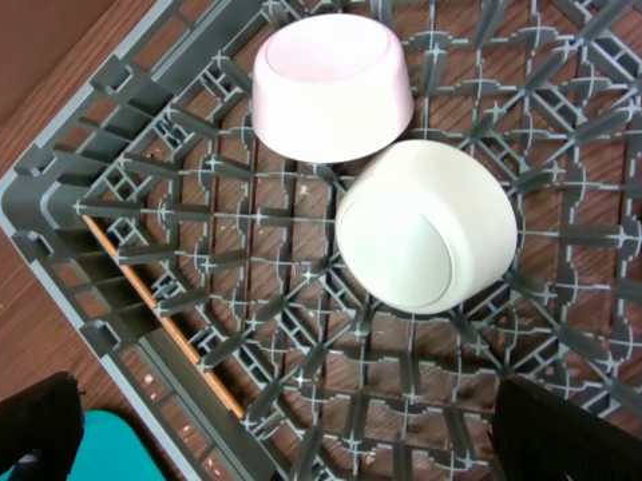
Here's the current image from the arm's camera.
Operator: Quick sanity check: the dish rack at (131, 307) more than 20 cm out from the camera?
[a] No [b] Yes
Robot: [b] Yes
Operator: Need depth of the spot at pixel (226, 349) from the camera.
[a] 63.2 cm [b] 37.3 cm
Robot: [b] 37.3 cm
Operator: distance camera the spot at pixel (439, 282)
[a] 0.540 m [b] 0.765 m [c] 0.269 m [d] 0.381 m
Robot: [c] 0.269 m
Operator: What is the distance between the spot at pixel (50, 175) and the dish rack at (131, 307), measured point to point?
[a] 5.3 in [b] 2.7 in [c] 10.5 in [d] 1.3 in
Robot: [a] 5.3 in
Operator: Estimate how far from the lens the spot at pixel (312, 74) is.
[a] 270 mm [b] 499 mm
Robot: [a] 270 mm
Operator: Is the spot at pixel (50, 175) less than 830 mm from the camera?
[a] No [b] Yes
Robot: [b] Yes
